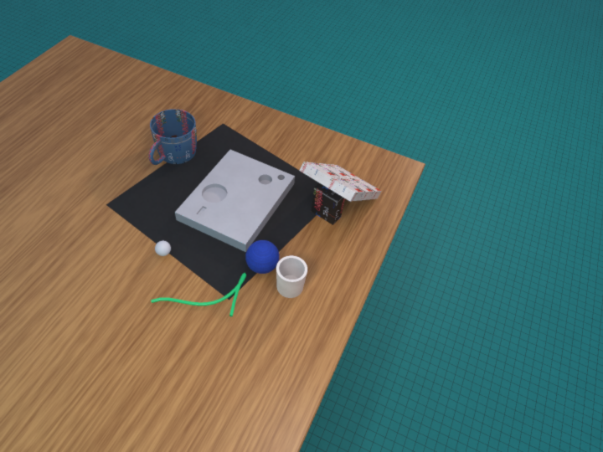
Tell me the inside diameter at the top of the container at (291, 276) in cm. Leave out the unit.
5

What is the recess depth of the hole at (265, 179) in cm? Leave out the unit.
2

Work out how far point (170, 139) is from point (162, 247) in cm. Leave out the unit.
26

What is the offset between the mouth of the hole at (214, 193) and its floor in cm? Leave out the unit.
1

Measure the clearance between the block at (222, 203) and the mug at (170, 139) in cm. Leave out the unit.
7

